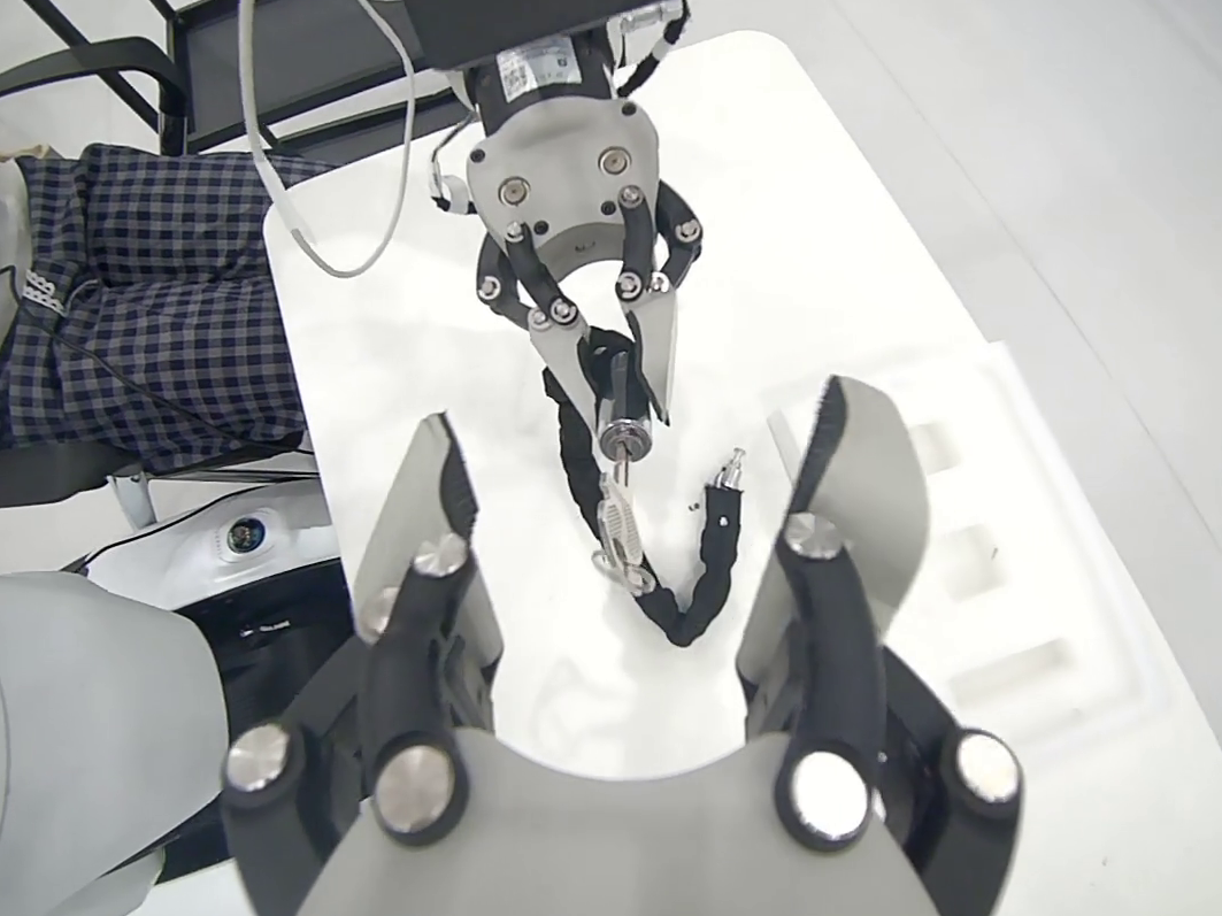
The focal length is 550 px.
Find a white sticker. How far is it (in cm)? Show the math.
Position in the image: (550, 62)
Endpoints: (500, 77), (575, 57)
Span in the image = sqrt((575 - 500)**2 + (77 - 57)**2) = 78 px
True span ~ 3.0 cm
Distance = focal length * true span / span in the image = 550 * 3.0 / 78 = 21.2 cm
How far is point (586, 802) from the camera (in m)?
0.057
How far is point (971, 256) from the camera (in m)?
1.172
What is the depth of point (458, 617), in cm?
8.1
